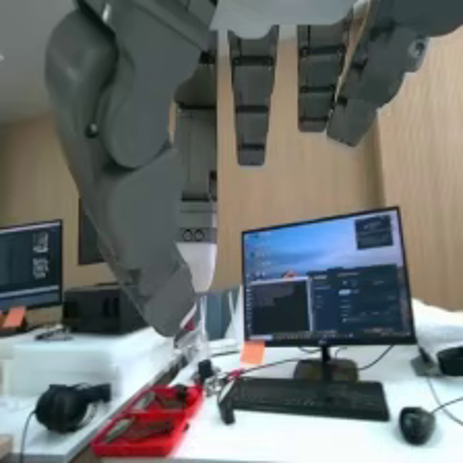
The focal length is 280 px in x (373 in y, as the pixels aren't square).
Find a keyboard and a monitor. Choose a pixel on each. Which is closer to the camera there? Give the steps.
Keyboard: at (354, 402), depth ≈ 73.6 cm
Monitor: at (344, 280), depth ≈ 93.5 cm
Depths: 73.6 < 93.5
Closer: keyboard
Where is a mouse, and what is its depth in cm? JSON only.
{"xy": [416, 424], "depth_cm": 59.6}
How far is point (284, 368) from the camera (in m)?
1.02
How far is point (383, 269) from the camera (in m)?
0.90
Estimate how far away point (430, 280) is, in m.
2.17
